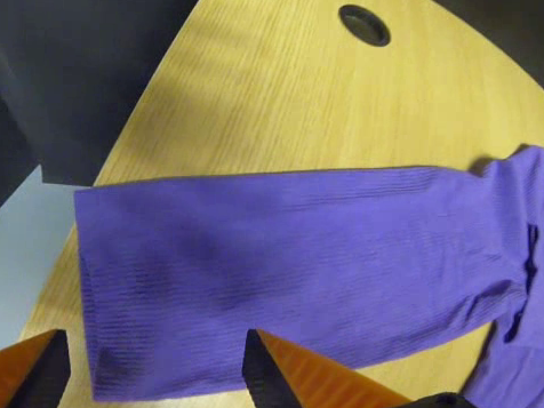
Q1. What depth does the camera see the pale wood-grain worktop seen at (270, 82) at? Roughly is fine.
A1. 0.26 m.

Q2. Of the purple ribbed garment seen at (302, 287) and point (369, 118), which lies nearer to the camera?
A2. The purple ribbed garment seen at (302, 287).

Q3. Give the depth of point (248, 214) relative to the camera. Roughly is fine.
A3. 0.22 m.

Q4. Quick one: point (102, 202) or point (266, 1), which is farther out from the camera?
A4. Point (266, 1).

Q5. Estimate depth: point (390, 175). Roughly is fine.
A5. 0.27 m.

Q6. Please compute the straight-line distance between the purple ribbed garment seen at (302, 287) and point (404, 92). Roughly is fine.
A6. 0.22 m.

